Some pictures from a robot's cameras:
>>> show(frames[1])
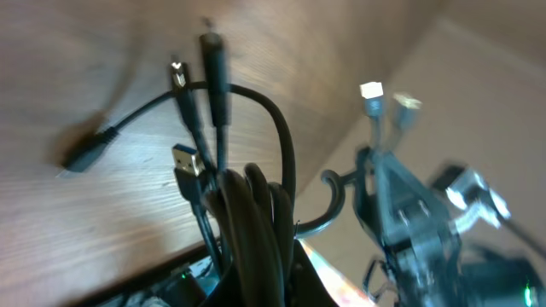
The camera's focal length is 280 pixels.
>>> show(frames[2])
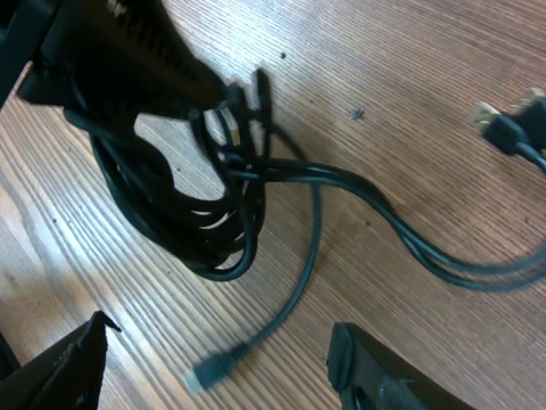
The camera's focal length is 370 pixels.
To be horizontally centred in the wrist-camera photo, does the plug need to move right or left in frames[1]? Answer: right
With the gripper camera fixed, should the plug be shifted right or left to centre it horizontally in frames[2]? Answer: left
